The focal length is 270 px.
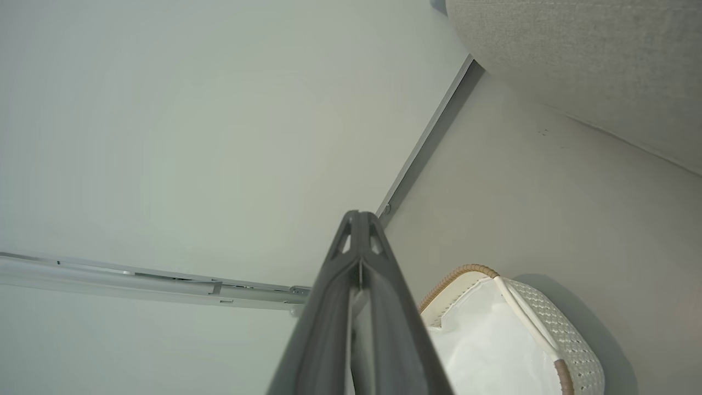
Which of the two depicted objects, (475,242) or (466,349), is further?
(475,242)

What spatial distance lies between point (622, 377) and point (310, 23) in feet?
2.516

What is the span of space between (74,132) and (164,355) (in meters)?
0.549

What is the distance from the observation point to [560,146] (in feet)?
1.554

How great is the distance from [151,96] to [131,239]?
0.427 meters

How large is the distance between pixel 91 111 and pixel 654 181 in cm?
99.4

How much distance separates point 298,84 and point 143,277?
2.365 feet

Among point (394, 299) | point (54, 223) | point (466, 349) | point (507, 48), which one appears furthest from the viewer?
point (54, 223)

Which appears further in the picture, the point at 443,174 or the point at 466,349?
the point at 443,174

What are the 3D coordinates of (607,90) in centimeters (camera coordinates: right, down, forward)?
(19.7, -8.1, 19.8)

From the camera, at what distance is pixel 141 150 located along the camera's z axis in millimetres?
615

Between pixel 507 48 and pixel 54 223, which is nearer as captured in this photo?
pixel 507 48

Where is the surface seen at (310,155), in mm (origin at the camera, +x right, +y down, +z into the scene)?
(-106, -107, 711)

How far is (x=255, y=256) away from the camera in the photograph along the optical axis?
0.870 metres

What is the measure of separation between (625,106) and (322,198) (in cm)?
67.0

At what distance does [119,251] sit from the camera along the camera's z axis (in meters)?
0.755

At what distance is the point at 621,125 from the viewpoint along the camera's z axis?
0.798 ft

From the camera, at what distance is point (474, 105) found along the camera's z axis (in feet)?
2.280

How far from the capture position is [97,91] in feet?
1.741

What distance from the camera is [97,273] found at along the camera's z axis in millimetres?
727

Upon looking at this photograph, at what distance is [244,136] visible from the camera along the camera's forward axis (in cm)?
65.1

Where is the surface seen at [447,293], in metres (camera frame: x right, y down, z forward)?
(0.169, 0.169, 0.464)

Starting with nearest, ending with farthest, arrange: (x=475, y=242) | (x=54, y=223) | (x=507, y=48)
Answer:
(x=507, y=48) < (x=475, y=242) < (x=54, y=223)
